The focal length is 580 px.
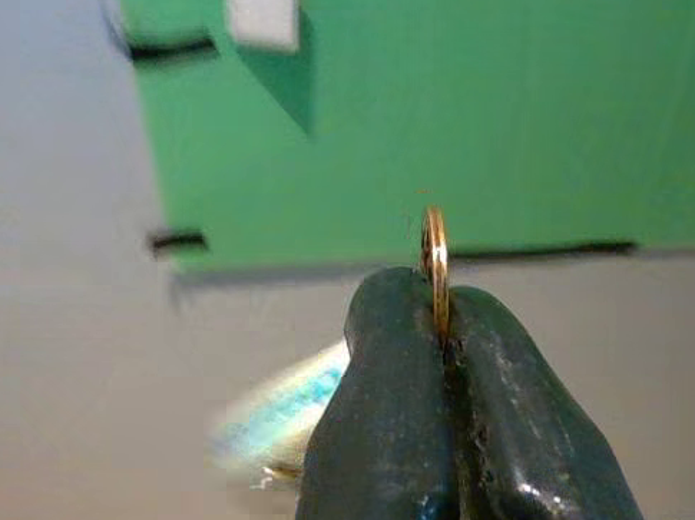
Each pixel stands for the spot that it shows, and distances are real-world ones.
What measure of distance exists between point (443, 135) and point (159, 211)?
0.233 m

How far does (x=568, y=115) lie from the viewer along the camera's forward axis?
43.9 cm

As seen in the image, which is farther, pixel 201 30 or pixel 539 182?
pixel 539 182

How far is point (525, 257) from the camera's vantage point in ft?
1.671

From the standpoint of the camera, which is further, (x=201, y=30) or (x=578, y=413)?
(x=201, y=30)

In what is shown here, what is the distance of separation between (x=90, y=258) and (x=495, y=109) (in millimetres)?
350

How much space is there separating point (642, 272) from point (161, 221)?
0.435m

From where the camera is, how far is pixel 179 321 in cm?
53.3

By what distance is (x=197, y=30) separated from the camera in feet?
1.282

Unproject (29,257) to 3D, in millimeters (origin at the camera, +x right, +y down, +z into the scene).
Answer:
(-260, -3, 490)

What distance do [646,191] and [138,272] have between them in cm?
44.2

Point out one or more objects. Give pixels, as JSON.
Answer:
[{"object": "blurred pale blue-green tag", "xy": [280, 413]}, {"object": "thin gold key ring", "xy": [433, 262]}]

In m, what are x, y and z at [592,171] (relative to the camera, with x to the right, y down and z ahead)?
(0.205, -0.074, 0.466)

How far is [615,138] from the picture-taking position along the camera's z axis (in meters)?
0.451

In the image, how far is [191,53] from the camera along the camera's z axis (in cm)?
39.9

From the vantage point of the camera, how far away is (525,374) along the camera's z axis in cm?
6.5

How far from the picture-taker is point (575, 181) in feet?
1.543

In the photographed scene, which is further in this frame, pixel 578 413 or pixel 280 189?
pixel 280 189
